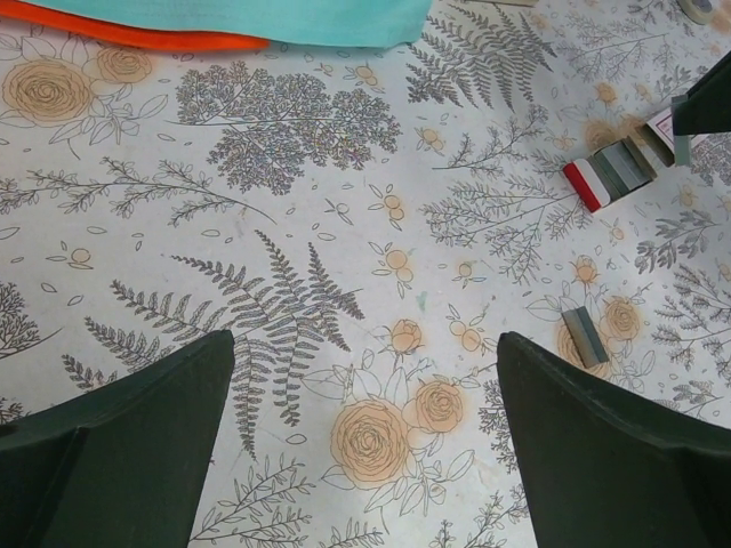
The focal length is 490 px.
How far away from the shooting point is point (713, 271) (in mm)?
356

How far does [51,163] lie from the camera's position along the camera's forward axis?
0.235 metres

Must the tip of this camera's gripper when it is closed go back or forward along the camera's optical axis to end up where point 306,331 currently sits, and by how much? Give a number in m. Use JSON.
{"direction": "forward", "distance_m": 0.094}

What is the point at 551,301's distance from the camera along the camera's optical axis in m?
0.298

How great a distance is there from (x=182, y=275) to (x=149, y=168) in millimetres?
60

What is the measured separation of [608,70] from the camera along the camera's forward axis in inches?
16.04

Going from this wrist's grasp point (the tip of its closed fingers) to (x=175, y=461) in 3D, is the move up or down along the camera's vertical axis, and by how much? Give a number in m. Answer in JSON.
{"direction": "down", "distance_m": 0.020}

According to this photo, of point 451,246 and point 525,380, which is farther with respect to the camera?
point 451,246

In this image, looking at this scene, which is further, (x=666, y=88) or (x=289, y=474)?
(x=666, y=88)

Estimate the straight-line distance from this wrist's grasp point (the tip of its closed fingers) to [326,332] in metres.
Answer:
0.100

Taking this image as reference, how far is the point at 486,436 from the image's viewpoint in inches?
9.94

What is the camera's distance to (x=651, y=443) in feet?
0.225

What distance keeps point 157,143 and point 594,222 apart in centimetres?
28.0

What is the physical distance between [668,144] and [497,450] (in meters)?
0.287

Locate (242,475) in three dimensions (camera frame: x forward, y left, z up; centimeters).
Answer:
(21.1, 5.3, -8.7)

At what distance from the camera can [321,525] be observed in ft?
0.699

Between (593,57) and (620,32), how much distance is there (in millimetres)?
60

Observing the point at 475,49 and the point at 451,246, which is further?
the point at 475,49

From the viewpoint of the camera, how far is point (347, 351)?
24.7 centimetres

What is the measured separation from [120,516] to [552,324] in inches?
10.22

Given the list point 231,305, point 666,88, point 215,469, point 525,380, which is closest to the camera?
point 525,380

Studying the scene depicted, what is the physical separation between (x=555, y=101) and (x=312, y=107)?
195 millimetres

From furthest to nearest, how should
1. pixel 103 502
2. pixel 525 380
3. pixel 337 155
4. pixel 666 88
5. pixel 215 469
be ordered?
pixel 666 88
pixel 337 155
pixel 215 469
pixel 525 380
pixel 103 502

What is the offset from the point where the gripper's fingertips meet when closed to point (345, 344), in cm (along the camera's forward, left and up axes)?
(9.8, 1.0, -1.5)

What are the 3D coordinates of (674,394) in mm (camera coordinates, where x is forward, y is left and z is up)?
(302, -194, -76)

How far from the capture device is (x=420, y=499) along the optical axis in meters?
0.230

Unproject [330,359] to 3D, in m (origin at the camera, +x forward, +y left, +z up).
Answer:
(0.242, 0.017, -0.042)
